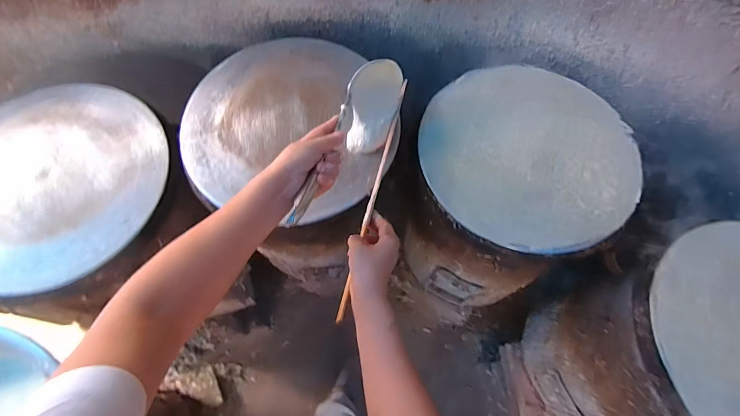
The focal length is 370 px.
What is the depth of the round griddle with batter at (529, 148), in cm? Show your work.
Endpoints: (419, 159), (641, 159)
Physical size ≈ 38.3 cm
Apparent size = 641 - 419 = 222 px
Distance = focal length * physical size / apparent size = 370 * 38.3 / 222 = 63.8 cm
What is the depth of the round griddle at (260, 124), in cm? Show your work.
Endpoints: (179, 149), (380, 149)
Physical size ≈ 35.1 cm
Apparent size = 380 - 179 = 201 px
Distance = focal length * physical size / apparent size = 370 * 35.1 / 201 = 64.6 cm
